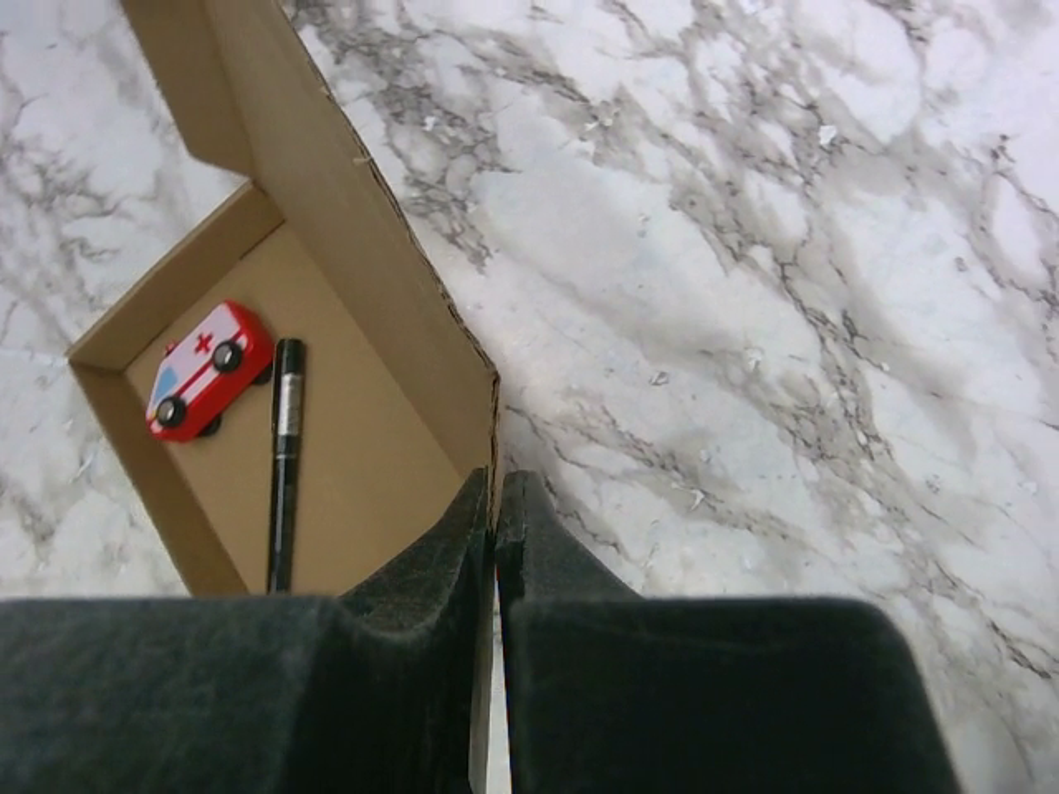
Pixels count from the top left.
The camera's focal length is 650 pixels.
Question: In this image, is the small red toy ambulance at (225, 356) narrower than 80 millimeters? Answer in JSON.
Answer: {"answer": true}

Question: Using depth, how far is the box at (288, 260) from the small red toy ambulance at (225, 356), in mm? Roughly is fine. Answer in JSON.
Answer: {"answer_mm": 59}

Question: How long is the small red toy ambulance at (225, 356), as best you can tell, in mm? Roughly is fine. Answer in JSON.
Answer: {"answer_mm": 72}

